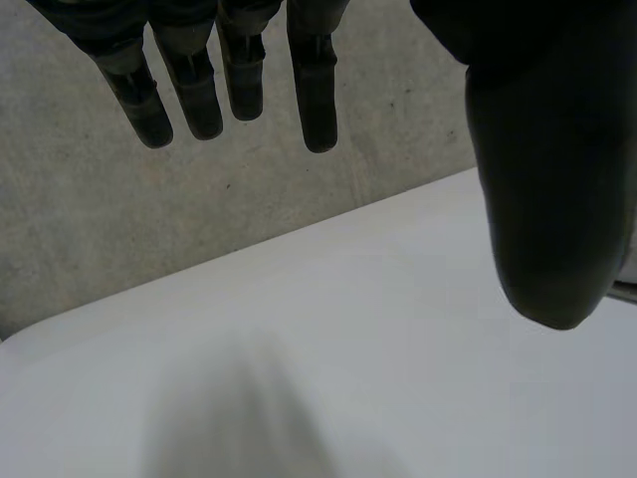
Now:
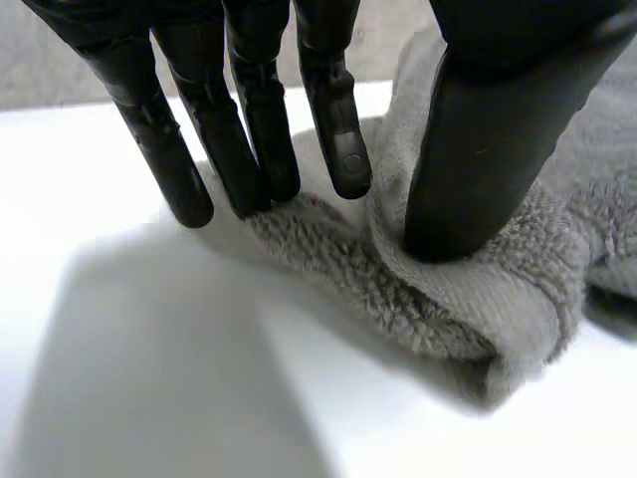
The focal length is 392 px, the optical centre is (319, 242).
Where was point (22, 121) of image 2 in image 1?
[224, 271]
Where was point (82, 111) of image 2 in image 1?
[257, 251]
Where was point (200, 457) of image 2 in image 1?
out of view
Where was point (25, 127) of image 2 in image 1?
[231, 276]
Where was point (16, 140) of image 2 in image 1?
[236, 290]
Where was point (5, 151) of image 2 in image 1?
[238, 301]
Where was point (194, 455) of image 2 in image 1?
out of view
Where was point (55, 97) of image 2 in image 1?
[231, 244]
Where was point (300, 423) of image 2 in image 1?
out of view
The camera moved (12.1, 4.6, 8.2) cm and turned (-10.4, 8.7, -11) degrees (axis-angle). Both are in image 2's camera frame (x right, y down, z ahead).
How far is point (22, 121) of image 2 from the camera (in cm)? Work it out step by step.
Same point in image 1: (224, 271)
Lens distortion: small
Corrected for the turn = (224, 271) rotated by (10.4, -8.7, 11) degrees = (160, 174)
Disparity in x = 160 - 22 = 138 px
Pixels from centre = 160 - 319 = -159 px
Depth = (focal length * move right - pixels from centre * move ahead) / disparity = (392 * 12.1 - (-159) * 8.2) / 138 = (4743.2 - (-1303.8)) / 138 = 6047 / 138 = 43.8 cm
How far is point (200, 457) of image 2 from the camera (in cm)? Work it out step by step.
Same point in image 1: out of view, so can't triangulate
Depth by eye: about 17.3 cm
